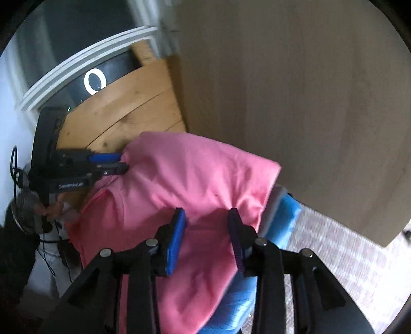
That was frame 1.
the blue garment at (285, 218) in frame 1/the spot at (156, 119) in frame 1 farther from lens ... The spot at (156, 119) in frame 1.
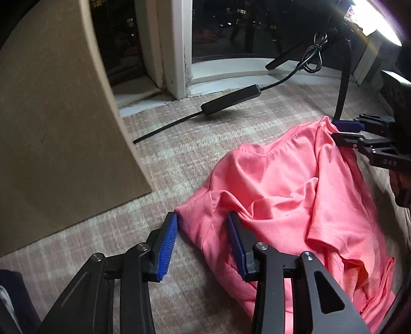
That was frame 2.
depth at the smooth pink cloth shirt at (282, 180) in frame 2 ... 5.1 in.
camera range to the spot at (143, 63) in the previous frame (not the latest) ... 12.3 in.
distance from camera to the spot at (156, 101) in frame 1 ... 13.4 in.
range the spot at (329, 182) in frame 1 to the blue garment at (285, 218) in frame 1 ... 5.6 in.
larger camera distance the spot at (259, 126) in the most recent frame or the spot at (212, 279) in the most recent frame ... The spot at (259, 126) in the most recent frame.
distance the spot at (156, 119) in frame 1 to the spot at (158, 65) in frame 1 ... 5.8 in.
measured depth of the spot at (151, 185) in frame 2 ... 4.8 in.
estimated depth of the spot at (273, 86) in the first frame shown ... 7.7 in.
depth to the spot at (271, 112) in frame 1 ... 8.6 in.
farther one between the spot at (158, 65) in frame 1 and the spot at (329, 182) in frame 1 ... The spot at (158, 65) in frame 1.
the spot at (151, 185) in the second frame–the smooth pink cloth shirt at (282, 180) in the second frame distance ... 4.4 in.
